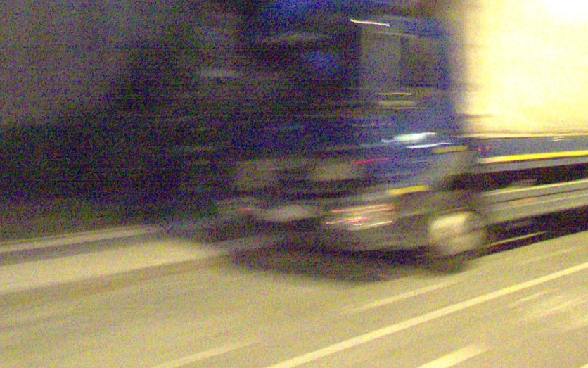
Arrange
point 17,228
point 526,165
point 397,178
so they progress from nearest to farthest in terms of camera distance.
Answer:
point 397,178 → point 526,165 → point 17,228

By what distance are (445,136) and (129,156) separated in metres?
6.76

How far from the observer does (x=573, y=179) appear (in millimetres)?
9963

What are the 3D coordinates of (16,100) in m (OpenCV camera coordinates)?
(-5.62, -1.59, 13.59)

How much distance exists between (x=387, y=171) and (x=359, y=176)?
0.88ft

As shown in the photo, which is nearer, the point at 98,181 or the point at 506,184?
the point at 506,184

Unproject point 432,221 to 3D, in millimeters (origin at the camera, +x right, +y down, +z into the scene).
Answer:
(1400, 357, 7376)

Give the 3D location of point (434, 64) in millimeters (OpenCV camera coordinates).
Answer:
(1510, -1256, 7682)

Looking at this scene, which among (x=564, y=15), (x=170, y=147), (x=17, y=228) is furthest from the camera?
(x=170, y=147)

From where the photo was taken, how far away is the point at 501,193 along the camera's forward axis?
8.10 m

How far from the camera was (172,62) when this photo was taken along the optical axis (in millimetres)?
14173

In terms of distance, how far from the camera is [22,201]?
12219 millimetres

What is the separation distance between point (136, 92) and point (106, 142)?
106 inches

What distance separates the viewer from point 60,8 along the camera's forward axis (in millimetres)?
14125

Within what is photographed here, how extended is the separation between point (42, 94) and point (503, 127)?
31.9 feet

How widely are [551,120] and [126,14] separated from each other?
994cm

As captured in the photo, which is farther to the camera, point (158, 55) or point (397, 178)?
point (158, 55)

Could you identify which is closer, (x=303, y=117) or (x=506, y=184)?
(x=303, y=117)

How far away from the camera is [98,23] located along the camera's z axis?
14.8 m

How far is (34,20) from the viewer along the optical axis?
1372cm

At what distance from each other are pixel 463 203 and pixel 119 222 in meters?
5.20

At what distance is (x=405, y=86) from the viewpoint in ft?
25.2

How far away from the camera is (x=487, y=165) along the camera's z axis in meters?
7.71
